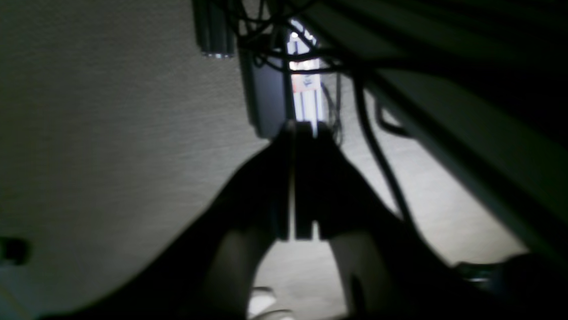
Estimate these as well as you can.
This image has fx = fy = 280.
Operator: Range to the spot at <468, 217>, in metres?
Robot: 0.993 m
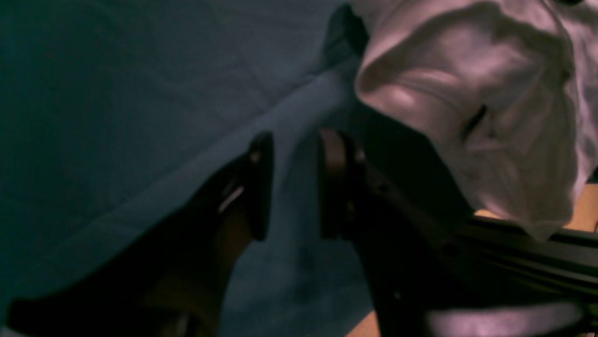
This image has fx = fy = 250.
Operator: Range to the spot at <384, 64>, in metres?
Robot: 0.133 m
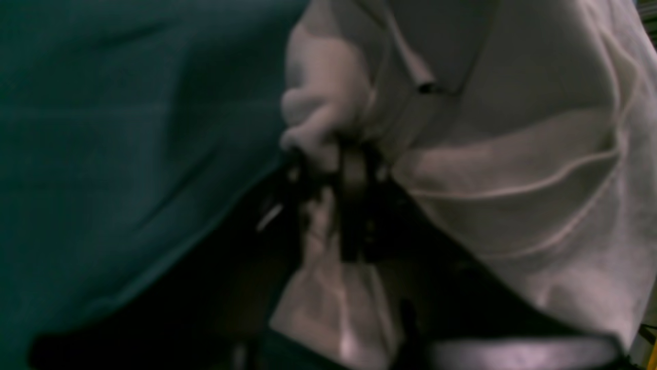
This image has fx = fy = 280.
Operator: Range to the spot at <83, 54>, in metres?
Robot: 0.084 m
